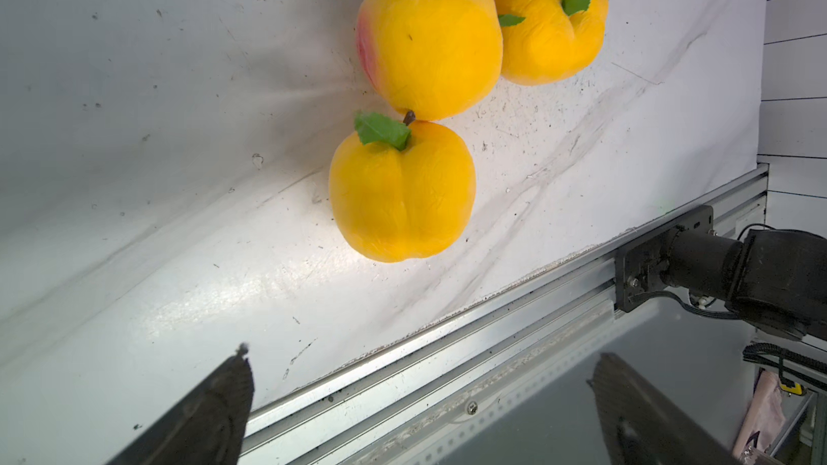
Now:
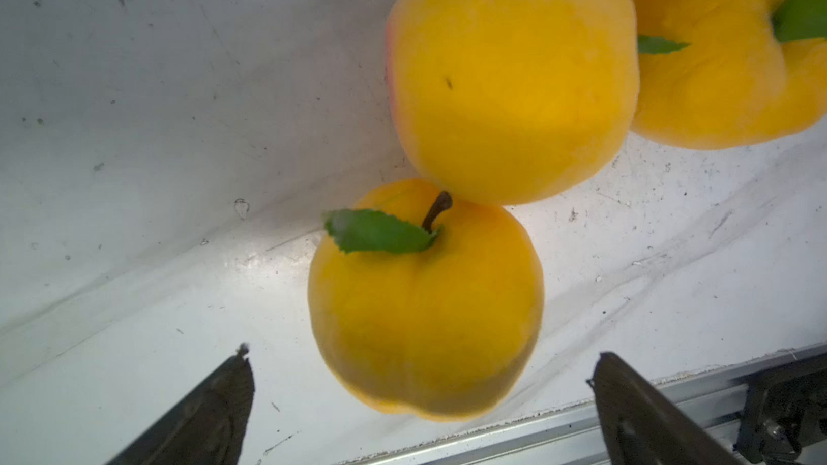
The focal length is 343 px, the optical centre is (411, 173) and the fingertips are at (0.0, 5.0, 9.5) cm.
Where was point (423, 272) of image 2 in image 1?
[405, 156]
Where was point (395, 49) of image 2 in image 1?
[373, 26]
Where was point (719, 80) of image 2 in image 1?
[542, 36]
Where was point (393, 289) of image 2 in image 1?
[392, 166]
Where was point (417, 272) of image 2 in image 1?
[402, 157]
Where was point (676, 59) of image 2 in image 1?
[520, 28]
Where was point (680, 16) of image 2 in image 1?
[519, 4]
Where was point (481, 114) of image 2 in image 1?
[427, 55]
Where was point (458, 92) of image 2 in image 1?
[415, 42]
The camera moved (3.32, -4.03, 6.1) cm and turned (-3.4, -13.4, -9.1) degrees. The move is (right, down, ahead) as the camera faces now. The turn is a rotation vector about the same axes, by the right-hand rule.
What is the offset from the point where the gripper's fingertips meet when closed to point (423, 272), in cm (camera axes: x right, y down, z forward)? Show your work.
Match in image 1: (405, 156)
Lens distortion: small
Without the rotation = (405, 156) rotated by (3.4, 13.4, 9.1) degrees = (491, 141)
Disparity in y = 141 - 272 = -131 px
Pixels from centre = 141 - 173 = -32 px
Depth = (focal length · move down - pixels from centre · move ahead) / disparity = (343 · (-4.03) - (-32) · 6.1) / (-131) = (-1382.29 - (-195.2)) / (-131) = -1187.09 / (-131) = 9.1 cm
Right of the camera ≈ 0.3 cm
Down from the camera ≈ 2.4 cm
From the fingertips = (right, down, depth) - fingertips = (0.3, 2.4, 9.1) - (0.0, 5.0, 9.5) = (0.3, -2.6, -0.4) cm
Between the fingers? no
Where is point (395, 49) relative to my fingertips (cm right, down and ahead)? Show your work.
Match in image 1: (373, 26)
Lens distortion: small
Without the rotation = (373, 26) rotated by (3.4, 13.4, 9.1) degrees = (480, 2)
Disparity in x = 480 - 395 = 85 px
Pixels from centre = 480 - 411 = 69 px
Depth = (focal length · move right - pixels from centre · move ahead) / disparity = (343 · 3.32 - 69 · 6.1) / 85 = (1138.76 - 420.9) / 85 = 717.86 / 85 = 8.4 cm
Right of the camera ≈ -0.4 cm
Down from the camera ≈ -2.9 cm
From the fingertips = (right, down, depth) - fingertips = (-0.4, -2.9, 8.4) - (0.0, 5.0, 9.5) = (-0.4, -7.9, -1.1) cm
Between the fingers? no
